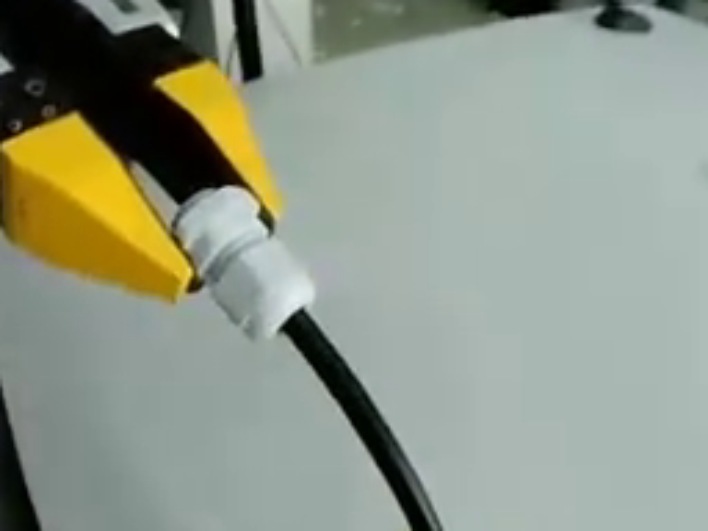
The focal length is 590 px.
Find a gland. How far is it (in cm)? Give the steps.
Pixel: (230, 255)
Edges: (202, 288), (275, 237)
Apparent span = √((275 − 202)² + (288 − 237)²) = 89 px
True span ≈ 1.8 cm
Distance from the camera = focal length × true span / apparent span = 590 × 1.8 / 89 = 11.9 cm
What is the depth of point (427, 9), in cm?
347.9
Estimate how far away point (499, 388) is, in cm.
30.8
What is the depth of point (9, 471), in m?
0.258
